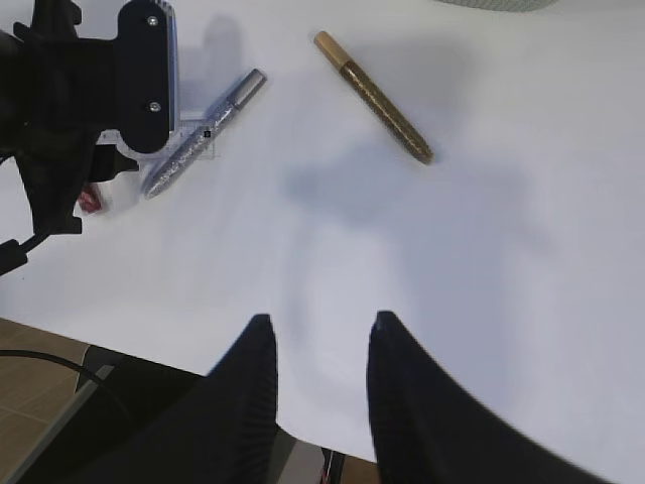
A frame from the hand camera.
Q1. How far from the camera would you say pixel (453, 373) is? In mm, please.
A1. 357

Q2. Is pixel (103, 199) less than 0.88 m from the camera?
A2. yes

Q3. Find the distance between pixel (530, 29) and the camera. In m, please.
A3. 0.376

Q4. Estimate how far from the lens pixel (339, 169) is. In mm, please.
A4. 377

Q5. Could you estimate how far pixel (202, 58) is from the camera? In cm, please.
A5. 39.4

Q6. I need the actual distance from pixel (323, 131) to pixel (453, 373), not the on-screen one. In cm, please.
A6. 20.3

